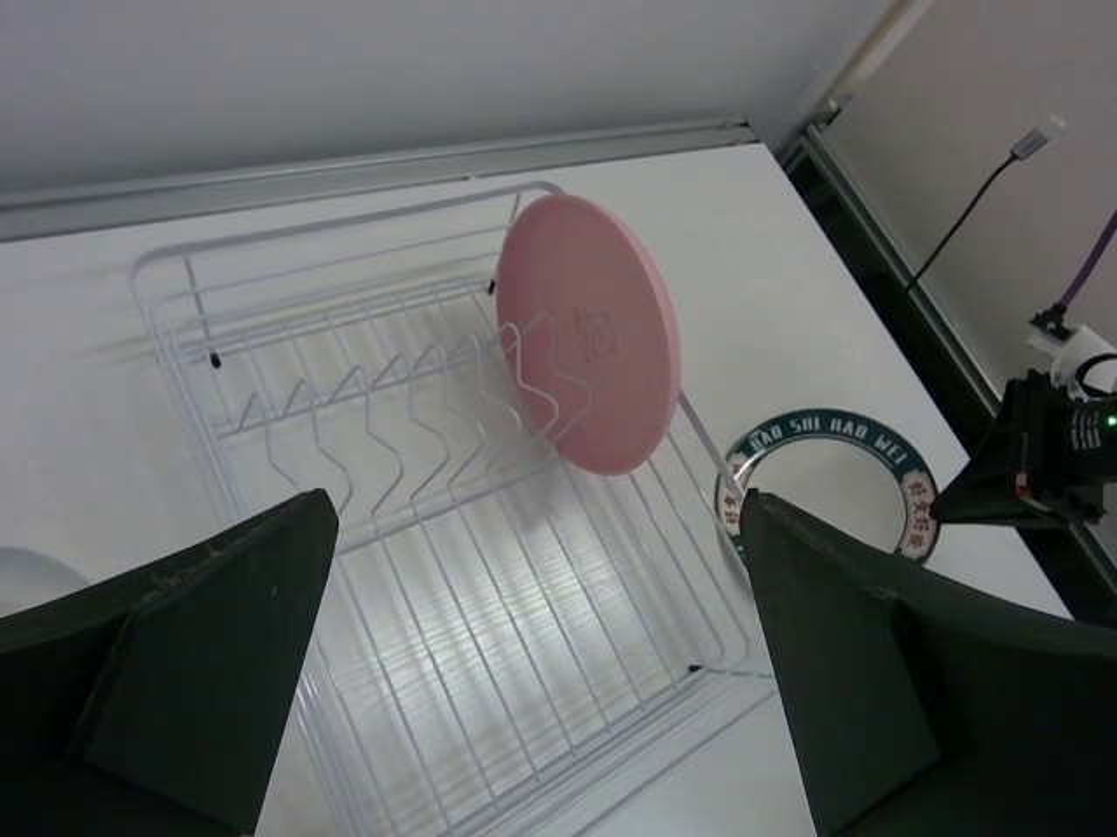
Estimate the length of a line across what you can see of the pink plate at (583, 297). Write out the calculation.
Physical size: about 19.6 cm
Edge pixels: (557, 195), (623, 472)
Size in the image = sqrt((623 - 557)^2 + (472 - 195)^2) = 285 px
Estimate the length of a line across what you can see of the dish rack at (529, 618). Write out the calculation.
Physical size: about 48.9 cm
Edge pixels: (364, 215), (588, 789)
Size in the image = sqrt((588 - 364)^2 + (789 - 215)^2) = 616 px
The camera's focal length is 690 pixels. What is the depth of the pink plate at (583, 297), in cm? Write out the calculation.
Depth = focal length * physical size / size in the image = 690 * 19.6 / 285 = 47.5 cm
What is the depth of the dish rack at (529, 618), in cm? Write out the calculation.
Depth = focal length * physical size / size in the image = 690 * 48.9 / 616 = 54.8 cm
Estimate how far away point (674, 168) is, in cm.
76.8
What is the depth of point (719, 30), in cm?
74.7
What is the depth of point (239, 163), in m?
0.593
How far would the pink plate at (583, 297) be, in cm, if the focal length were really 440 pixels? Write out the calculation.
Depth = focal length * physical size / size in the image = 440 * 19.6 / 285 = 30.3 cm
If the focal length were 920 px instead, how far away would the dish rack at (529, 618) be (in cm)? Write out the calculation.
Depth = focal length * physical size / size in the image = 920 * 48.9 / 616 = 73.0 cm
